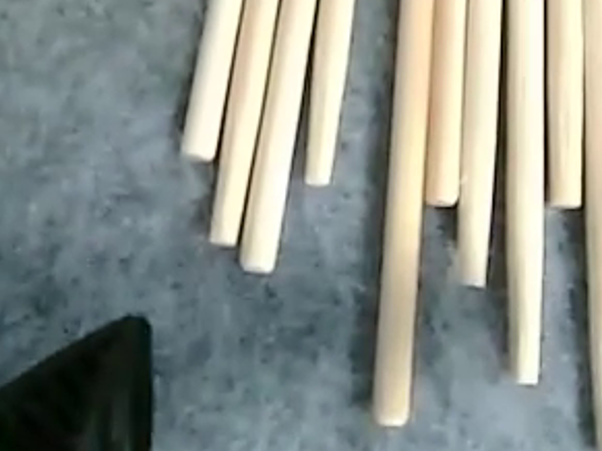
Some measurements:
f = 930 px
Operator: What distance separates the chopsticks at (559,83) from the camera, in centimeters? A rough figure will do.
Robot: 16 centimeters
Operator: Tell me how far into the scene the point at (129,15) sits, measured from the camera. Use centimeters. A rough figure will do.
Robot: 15 centimeters
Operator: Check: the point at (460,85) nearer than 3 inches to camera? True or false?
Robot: False
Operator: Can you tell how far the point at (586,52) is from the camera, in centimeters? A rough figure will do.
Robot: 16 centimeters
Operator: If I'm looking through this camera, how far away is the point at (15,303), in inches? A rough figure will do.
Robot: 6 inches
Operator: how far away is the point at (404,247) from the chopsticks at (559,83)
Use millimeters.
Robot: 38 millimeters
